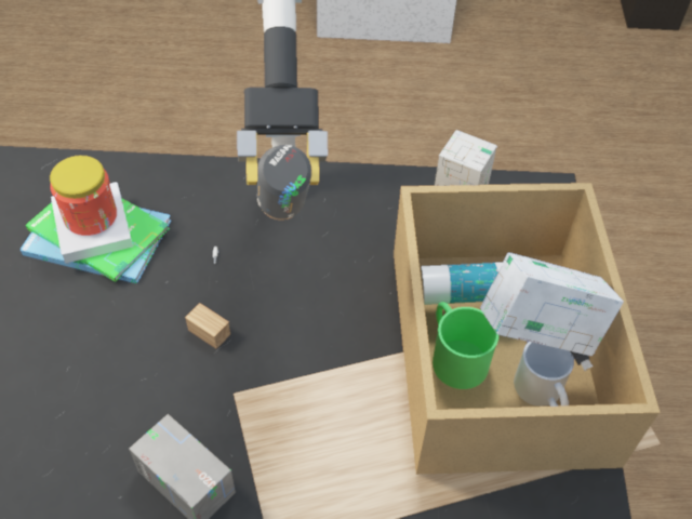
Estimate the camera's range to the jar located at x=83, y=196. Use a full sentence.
The picture puts the jar located at x=83, y=196 at a depth of 1.33 m.
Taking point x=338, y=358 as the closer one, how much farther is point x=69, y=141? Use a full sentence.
Along the optical axis, point x=69, y=141 lies beyond point x=338, y=358 by 1.33 m.
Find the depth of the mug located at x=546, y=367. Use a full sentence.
Looking through the camera, the mug located at x=546, y=367 is about 1.32 m away.
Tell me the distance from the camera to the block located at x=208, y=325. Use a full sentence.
In this image, the depth of the block located at x=208, y=325 is roughly 1.32 m.
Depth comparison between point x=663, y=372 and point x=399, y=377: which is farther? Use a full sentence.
Of point x=663, y=372 and point x=399, y=377, the camera is farther from point x=663, y=372.
